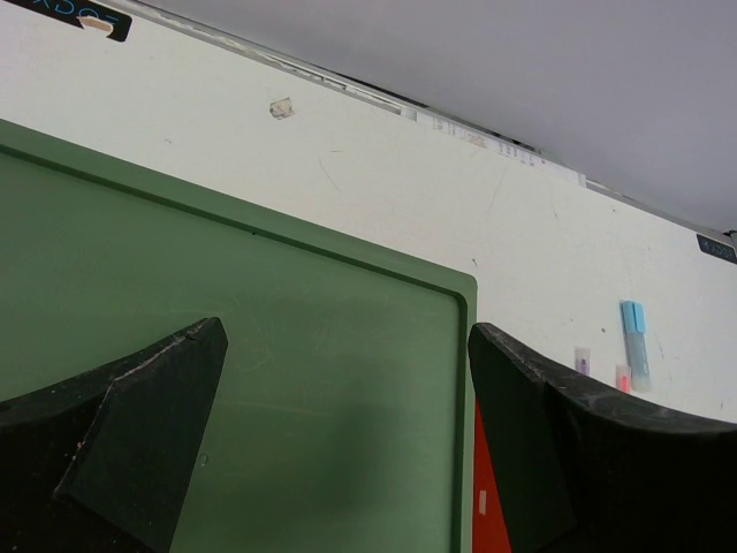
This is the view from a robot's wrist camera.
<question>In this picture, how far from the camera is the spot at pixel column 108, row 439? Measure in inches.</question>
<answer>3.4 inches.</answer>
<question>What's the camera's distance to the spot at pixel column 342, row 487? Measure in inches.</question>
<answer>6.1 inches.</answer>
<question>Could you figure out which of the spot at pixel column 205, row 307 and the spot at pixel column 59, row 454 is farther away?</question>
<answer>The spot at pixel column 205, row 307.</answer>
<question>What's farther from the viewpoint: the spot at pixel column 98, row 145 or the spot at pixel column 500, row 240?</question>
<answer>The spot at pixel column 500, row 240.</answer>
